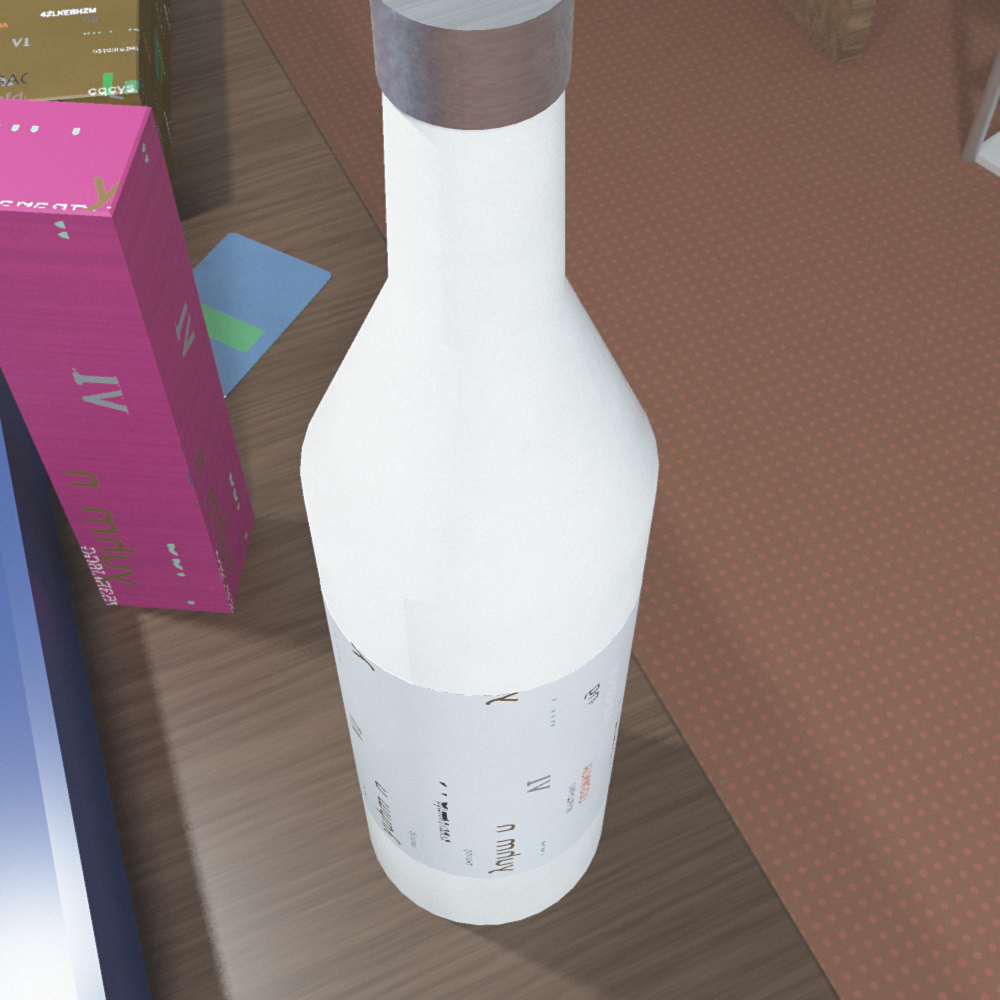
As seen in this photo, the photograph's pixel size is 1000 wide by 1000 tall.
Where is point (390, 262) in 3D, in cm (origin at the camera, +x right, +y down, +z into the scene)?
(-1.9, -4.1, 23.6)

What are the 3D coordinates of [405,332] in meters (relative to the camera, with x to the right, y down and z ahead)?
(-0.017, -0.030, 0.242)

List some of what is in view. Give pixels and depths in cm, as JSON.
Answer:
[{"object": "bottle", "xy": [479, 481], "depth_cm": 25.2}]

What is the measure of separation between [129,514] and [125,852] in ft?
0.352

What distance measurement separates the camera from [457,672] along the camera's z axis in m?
0.288

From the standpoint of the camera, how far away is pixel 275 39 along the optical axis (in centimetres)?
189.3

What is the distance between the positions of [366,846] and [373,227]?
0.284 meters

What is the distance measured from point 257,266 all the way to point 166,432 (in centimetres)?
20.1

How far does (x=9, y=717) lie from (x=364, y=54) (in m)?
1.577

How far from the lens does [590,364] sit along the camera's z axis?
0.255 metres

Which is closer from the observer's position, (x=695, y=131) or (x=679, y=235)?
(x=679, y=235)

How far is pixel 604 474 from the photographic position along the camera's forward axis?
264 millimetres

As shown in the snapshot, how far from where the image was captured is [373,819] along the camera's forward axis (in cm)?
39.7

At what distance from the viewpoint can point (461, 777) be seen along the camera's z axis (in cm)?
33.1

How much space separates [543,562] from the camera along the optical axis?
264 mm

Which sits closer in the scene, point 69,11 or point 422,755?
point 422,755

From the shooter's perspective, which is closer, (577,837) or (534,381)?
(534,381)

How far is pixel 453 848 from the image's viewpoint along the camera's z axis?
36.9 centimetres
